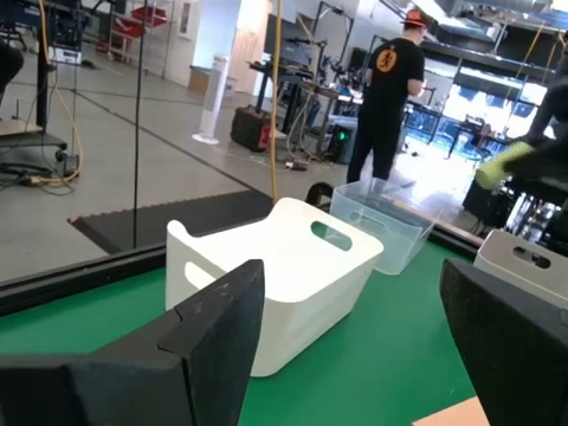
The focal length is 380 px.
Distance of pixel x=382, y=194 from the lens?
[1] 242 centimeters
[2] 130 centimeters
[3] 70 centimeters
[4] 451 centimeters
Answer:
3
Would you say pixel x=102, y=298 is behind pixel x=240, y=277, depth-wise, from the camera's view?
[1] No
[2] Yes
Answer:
2
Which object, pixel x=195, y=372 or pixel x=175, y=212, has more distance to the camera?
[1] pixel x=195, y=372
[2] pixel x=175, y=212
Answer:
2
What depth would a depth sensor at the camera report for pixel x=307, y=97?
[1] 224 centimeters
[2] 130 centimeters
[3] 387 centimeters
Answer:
3
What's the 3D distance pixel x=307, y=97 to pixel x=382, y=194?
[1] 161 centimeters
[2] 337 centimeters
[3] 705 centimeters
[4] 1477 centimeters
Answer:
2
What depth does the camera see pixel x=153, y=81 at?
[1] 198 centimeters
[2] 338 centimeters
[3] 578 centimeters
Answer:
3
